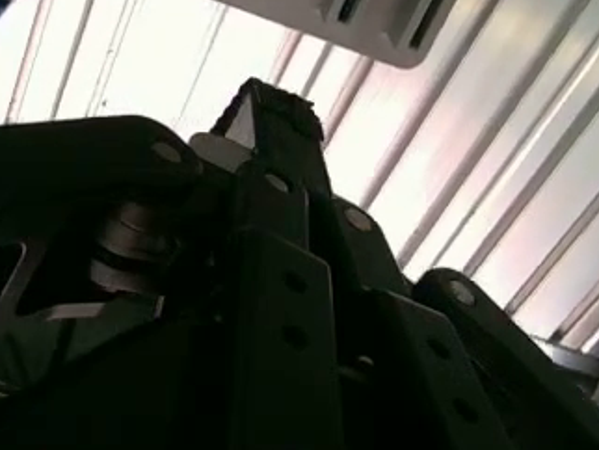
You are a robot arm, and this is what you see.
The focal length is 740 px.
Operator: From where this photo was taken, how far away is the surface at [8, 75]?
a. 37.3 centimetres
b. 176.2 centimetres
c. 105.0 centimetres
d. 62.6 centimetres
Robot: a.
Operator: Let me know the depth of the surface at [451, 307].
a. 12.4 centimetres
b. 19.4 centimetres
Robot: a.
Operator: Which one is less deep in the scene, the surface at [23, 421] or the surface at [274, 296]?
a. the surface at [23, 421]
b. the surface at [274, 296]
Robot: a.
Operator: Compute the depth of the surface at [192, 186] in camera coordinates.
a. 18.4 centimetres
b. 11.4 centimetres
Robot: b.
Operator: What is the distance between the camera and the surface at [586, 142]?
a. 86.7 centimetres
b. 183.4 centimetres
c. 19.4 centimetres
d. 41.0 centimetres
Robot: d.
Operator: What's the depth to the surface at [196, 218]?
a. 2.5 centimetres
b. 1.2 centimetres
c. 11.6 centimetres
d. 5.4 centimetres
Robot: c.
